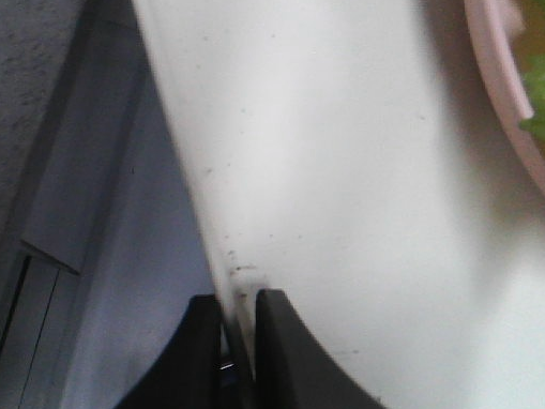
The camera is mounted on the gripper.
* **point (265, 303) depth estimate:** 108 millimeters
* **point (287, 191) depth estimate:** 139 millimeters
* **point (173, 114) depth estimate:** 130 millimeters
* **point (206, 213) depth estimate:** 134 millimeters
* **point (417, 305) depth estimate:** 146 millimeters
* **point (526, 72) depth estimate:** 133 millimeters
